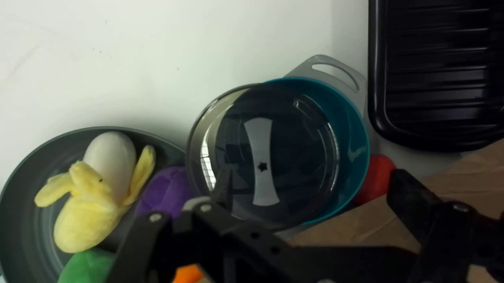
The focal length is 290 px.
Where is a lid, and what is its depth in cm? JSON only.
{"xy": [263, 138], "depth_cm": 19.7}
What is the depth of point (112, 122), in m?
0.302
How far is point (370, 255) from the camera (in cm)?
9.1
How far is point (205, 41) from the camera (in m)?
0.282
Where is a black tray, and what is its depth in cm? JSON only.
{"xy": [436, 89], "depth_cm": 27.6}
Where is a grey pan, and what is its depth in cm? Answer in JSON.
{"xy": [34, 260], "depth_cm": 31.6}
